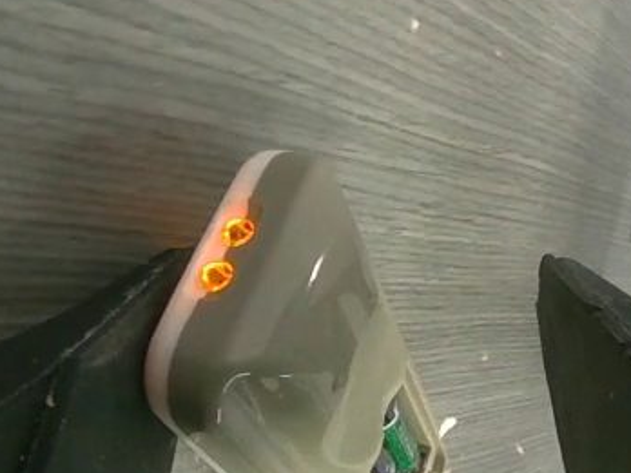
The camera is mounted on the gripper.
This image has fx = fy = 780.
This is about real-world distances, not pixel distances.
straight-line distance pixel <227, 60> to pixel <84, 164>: 0.036 metres.
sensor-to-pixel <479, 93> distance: 0.226 metres.
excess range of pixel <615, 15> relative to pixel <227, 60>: 0.133 metres.
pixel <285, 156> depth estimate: 0.133 metres.
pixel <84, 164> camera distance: 0.137 metres.
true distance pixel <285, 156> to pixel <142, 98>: 0.030 metres.
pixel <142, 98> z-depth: 0.142 metres.
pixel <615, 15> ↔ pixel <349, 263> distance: 0.203 metres.
